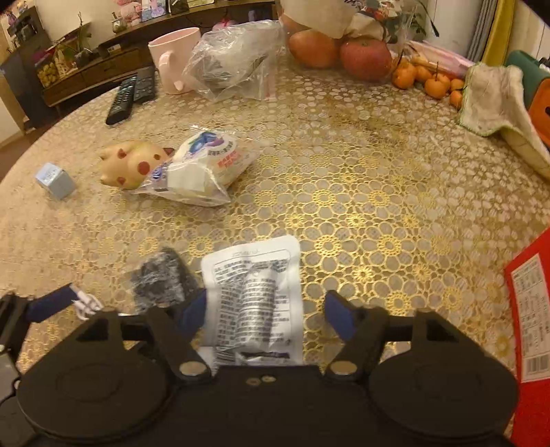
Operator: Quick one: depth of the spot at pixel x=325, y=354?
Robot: roughly 147 mm
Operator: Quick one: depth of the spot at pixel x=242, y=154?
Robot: roughly 210 mm
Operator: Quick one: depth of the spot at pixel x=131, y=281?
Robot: roughly 185 mm
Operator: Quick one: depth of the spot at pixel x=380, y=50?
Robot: roughly 272 mm
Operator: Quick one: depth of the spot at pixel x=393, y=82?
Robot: roughly 312 mm
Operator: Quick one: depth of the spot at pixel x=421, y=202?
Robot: roughly 200 mm
